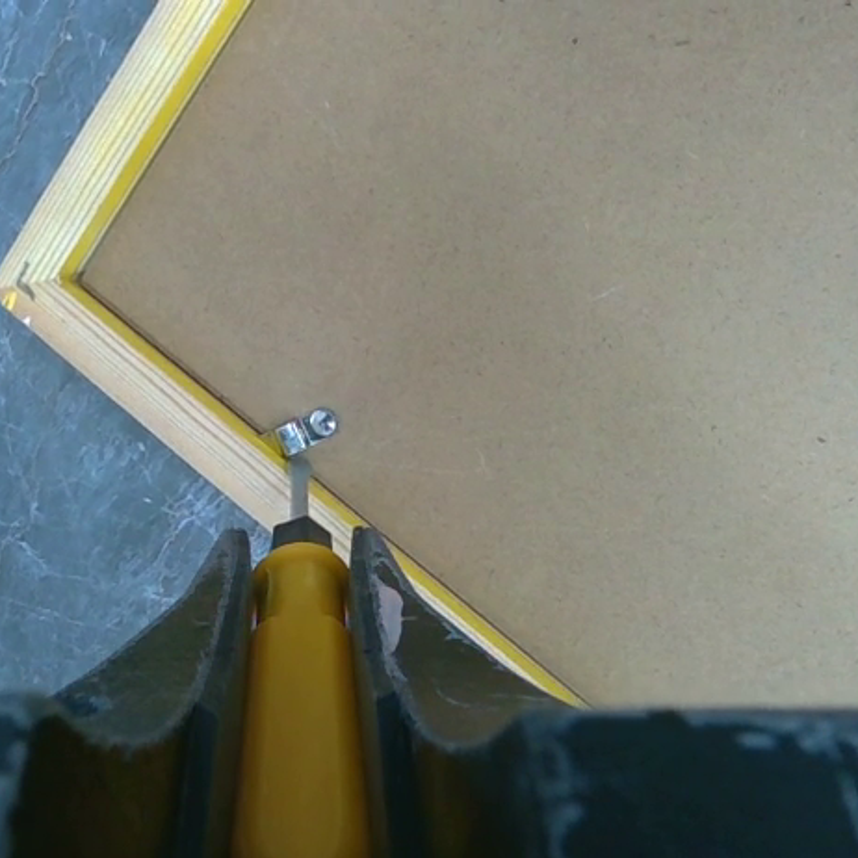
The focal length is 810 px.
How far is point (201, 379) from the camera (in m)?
0.215
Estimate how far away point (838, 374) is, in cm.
17.6
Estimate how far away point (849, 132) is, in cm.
16.8
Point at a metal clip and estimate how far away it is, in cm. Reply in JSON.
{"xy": [311, 428], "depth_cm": 20.8}
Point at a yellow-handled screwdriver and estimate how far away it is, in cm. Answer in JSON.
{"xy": [311, 660], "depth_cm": 8.7}
